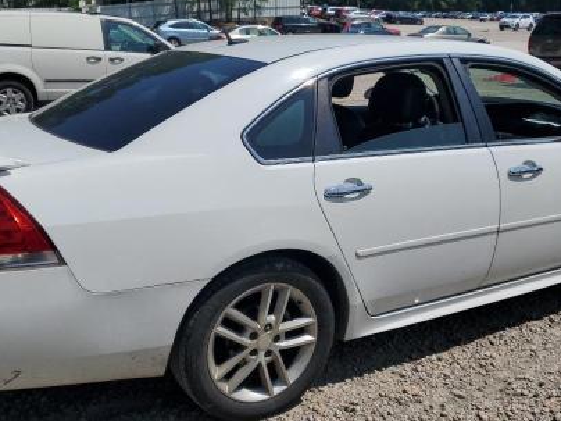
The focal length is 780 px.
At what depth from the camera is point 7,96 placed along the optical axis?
38.3 ft

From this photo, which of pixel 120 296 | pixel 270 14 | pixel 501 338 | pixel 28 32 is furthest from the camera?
pixel 270 14

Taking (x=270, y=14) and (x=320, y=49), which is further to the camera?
(x=270, y=14)

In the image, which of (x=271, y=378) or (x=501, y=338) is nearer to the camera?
(x=271, y=378)

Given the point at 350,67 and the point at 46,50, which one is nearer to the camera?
the point at 350,67

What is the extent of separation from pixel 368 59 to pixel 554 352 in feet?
5.89

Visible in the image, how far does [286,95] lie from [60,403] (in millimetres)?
1665

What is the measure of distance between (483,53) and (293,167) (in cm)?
138

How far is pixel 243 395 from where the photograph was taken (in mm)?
3231

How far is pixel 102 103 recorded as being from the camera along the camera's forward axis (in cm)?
361

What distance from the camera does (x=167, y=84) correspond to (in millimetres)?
3545

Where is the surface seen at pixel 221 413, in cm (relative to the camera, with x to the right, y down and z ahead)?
(-24, 83, 317)

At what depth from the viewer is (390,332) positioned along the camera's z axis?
4.22 metres

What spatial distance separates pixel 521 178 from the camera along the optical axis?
3.83m

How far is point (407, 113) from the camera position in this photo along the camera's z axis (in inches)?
151

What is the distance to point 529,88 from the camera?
436 centimetres

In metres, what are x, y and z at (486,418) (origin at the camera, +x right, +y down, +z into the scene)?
(0.90, 0.91, 3.34)

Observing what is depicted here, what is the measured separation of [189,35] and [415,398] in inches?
1418

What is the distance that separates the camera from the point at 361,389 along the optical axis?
142 inches

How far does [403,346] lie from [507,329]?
64cm

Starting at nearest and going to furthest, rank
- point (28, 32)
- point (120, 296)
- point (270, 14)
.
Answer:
point (120, 296), point (28, 32), point (270, 14)

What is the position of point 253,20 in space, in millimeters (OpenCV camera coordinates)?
(-2182, -15487, 63684)

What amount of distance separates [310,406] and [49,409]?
1.13 m
